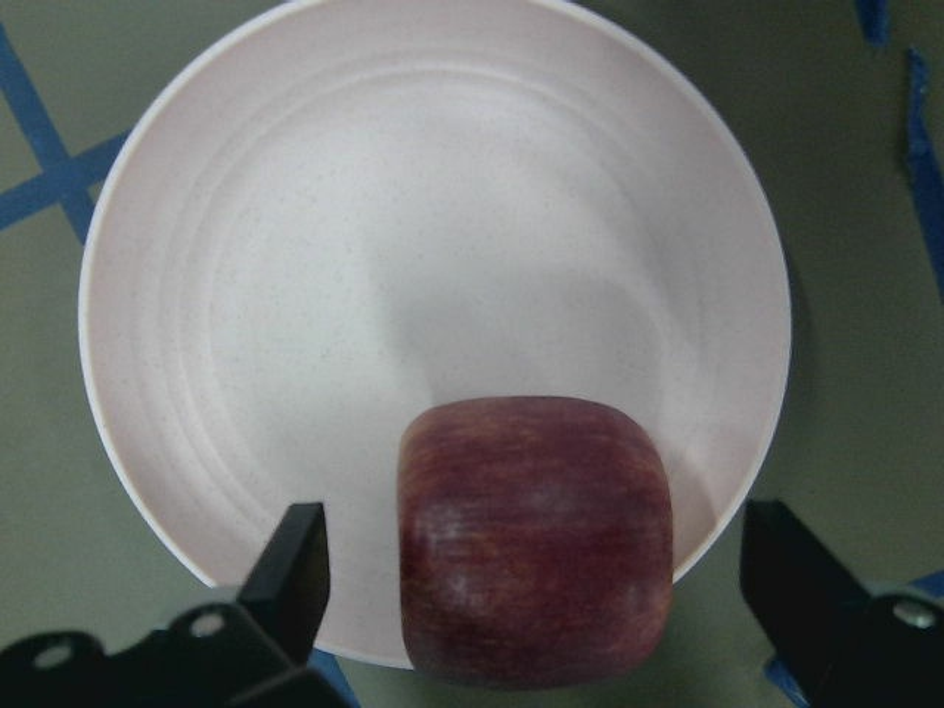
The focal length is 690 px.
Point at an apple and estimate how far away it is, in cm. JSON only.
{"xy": [536, 508], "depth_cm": 15.0}
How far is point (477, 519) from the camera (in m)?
0.149
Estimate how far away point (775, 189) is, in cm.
20.7
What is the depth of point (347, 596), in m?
0.222
